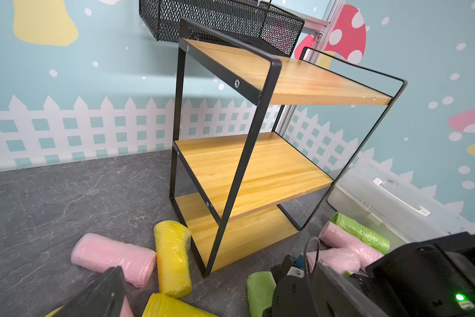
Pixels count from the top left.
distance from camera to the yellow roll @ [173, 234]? Maybe 38.9 cm.
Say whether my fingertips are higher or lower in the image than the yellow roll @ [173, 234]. In the image, the fingertips appear lower than the yellow roll @ [173, 234].
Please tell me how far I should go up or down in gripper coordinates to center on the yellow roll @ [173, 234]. Move the gripper 19.6 cm down.
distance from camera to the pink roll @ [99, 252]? Maybe 33.9 cm.
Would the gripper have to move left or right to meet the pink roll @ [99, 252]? Going by the photo, left.
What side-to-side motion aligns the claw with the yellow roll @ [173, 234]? Probably 8.4 cm left.
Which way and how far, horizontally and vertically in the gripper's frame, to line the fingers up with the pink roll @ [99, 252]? You'd move 20.2 cm left and 18.6 cm down.
